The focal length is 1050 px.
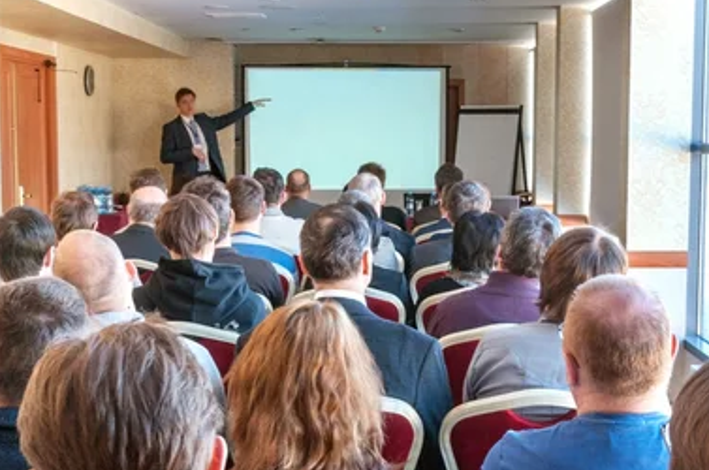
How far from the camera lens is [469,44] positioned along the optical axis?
46.7 ft

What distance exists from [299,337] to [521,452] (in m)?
0.46

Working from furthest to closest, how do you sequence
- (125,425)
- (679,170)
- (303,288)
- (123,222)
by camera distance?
(123,222) > (679,170) > (303,288) > (125,425)

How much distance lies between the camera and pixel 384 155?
13386 mm

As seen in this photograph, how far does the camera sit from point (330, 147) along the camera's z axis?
44.0 ft

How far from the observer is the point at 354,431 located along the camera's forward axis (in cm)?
183

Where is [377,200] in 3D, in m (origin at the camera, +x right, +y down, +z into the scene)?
(0.15, -0.22, 6.79)

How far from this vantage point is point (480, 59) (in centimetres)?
1448

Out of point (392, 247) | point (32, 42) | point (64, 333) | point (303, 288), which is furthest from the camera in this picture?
point (32, 42)

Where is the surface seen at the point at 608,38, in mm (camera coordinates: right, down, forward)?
(2089, -1617, 8616)

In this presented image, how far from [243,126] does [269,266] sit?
31.9 ft

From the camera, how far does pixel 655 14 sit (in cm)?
690

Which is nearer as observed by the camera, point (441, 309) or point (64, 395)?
point (64, 395)

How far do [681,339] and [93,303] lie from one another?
462cm

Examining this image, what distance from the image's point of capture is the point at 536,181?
469 inches

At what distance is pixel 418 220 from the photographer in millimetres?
8256

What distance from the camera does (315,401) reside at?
184 cm

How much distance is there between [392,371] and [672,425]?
5.28ft

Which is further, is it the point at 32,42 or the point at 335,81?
the point at 335,81

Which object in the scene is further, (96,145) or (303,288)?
(96,145)

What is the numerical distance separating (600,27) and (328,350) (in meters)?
7.67

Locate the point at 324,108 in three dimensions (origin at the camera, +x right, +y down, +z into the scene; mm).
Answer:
(-384, -1626, 13501)

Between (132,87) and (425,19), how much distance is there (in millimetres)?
4469
